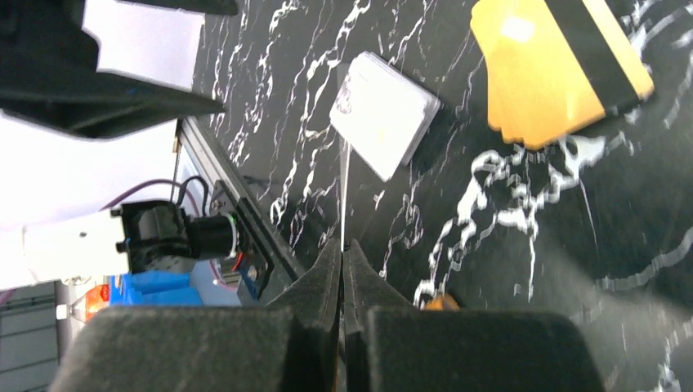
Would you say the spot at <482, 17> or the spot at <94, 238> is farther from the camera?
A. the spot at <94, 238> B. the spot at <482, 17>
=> A
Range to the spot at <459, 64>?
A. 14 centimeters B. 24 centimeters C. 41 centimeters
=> B
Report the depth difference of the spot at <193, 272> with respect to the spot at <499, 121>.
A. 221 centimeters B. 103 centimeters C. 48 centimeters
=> C
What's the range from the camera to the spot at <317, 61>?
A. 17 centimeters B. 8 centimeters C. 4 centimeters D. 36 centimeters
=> D
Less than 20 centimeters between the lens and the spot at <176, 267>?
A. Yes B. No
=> B
